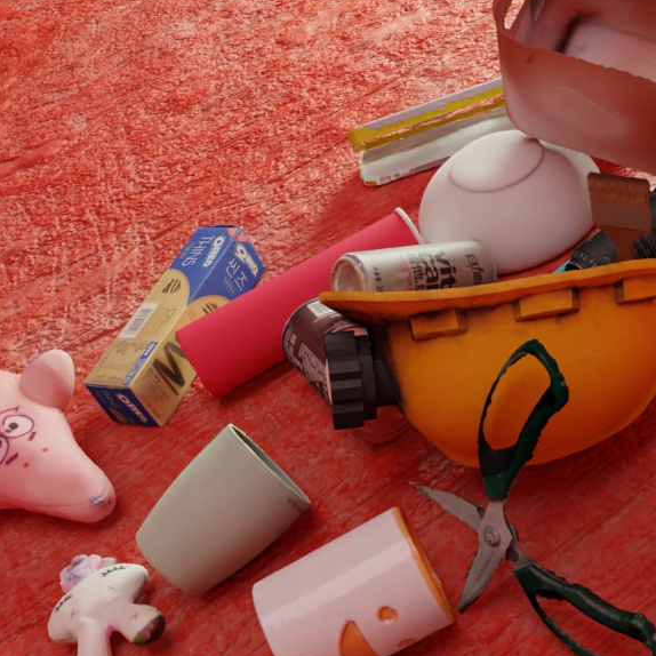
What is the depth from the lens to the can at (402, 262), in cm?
86.1
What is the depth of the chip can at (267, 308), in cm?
91.5
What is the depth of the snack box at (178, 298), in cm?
95.8
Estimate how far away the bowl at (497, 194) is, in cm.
95.9
